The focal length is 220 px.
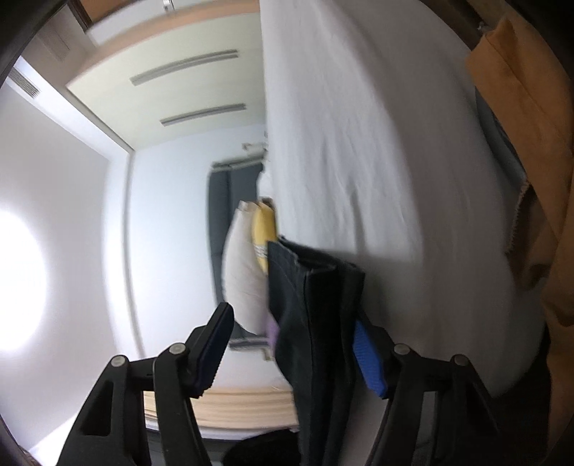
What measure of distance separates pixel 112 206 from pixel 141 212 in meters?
0.526

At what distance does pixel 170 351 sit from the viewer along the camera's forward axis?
0.244 feet

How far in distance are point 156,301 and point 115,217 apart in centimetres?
127.5

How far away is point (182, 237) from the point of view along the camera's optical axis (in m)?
2.415

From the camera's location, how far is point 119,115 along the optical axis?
163.4cm

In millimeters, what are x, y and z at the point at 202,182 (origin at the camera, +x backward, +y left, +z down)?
(-2477, 1034, -782)

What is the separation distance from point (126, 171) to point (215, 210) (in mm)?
1557

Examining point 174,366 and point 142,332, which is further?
point 142,332

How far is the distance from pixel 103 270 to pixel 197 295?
145.2 cm

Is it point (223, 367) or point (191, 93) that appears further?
point (223, 367)

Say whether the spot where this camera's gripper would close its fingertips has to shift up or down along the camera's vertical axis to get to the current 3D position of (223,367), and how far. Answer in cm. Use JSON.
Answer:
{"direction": "down", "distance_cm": 146.5}

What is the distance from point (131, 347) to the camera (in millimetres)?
2179

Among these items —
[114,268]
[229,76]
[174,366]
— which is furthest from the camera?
[114,268]

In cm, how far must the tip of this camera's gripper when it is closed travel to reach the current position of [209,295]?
250.1

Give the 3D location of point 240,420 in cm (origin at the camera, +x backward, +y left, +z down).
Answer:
(-169.1, 47.1, 175.5)

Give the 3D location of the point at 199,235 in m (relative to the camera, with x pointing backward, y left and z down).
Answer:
(-2.433, 1.017, -0.134)

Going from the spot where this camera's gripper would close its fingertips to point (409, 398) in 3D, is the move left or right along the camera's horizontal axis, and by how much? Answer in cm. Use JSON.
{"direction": "right", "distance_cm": 4.1}

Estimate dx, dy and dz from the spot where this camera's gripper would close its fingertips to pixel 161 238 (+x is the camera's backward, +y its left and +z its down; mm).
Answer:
(-2260, 1531, -137)

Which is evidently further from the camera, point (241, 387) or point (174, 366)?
point (241, 387)

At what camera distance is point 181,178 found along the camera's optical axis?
2.461 meters

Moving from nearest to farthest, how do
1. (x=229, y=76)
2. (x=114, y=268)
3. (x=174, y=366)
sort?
(x=174, y=366) → (x=229, y=76) → (x=114, y=268)

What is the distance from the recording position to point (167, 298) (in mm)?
2355

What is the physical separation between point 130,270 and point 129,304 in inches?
17.35

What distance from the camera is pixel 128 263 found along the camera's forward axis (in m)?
2.314

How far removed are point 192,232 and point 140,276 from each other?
3.020 ft

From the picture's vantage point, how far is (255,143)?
99.03 inches

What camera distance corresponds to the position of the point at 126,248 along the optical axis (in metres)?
2.320
